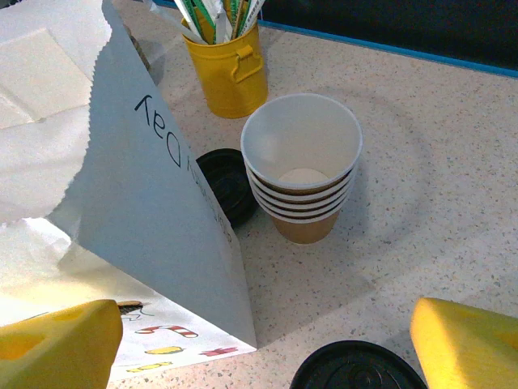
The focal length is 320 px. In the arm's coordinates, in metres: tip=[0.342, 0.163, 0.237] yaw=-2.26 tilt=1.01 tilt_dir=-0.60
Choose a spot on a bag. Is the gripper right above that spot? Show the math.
Bag: at (154, 211)
Where the gripper would land: (297, 366)
Error right in the image ≈ -0.046 m
Error up in the image ≈ 0.043 m
Image right, in the arm's axes = (cos(yaw), sin(yaw)) = (cos(-2.26), sin(-2.26)) = (-0.636, -0.772)
Image up, in the arm's axes = (-sin(yaw), cos(yaw)) = (0.772, -0.636)
Move = error right * image right + error up * image up = -0.046 * (-0.636, -0.772) + 0.043 * (0.772, -0.636) = (0.062, 0.008) m
Target = tip + move = (0.342, 0.163) + (0.062, 0.008) = (0.404, 0.171) m
Distance to move = sqrt(0.062^2 + 0.008^2) = 0.063 m
Lined up (within 0.02 m)? 0.063 >= 0.02, so no
